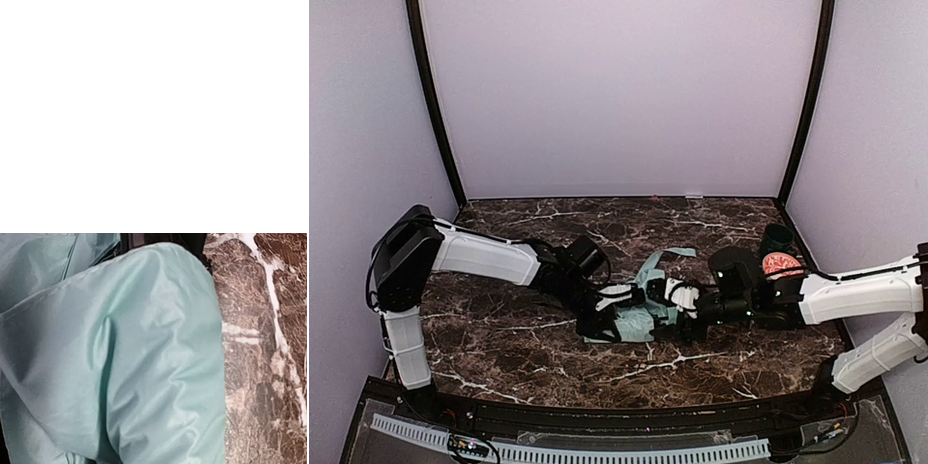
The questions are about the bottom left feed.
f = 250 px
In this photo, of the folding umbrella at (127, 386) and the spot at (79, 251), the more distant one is the spot at (79, 251).
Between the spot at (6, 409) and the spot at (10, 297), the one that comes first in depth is the spot at (6, 409).
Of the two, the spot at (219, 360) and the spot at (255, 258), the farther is the spot at (255, 258).
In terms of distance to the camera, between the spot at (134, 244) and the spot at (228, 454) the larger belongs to the spot at (228, 454).
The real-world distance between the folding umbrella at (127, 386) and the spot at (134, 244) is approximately 3.8 cm.
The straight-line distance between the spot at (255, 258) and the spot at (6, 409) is 15.2 cm.
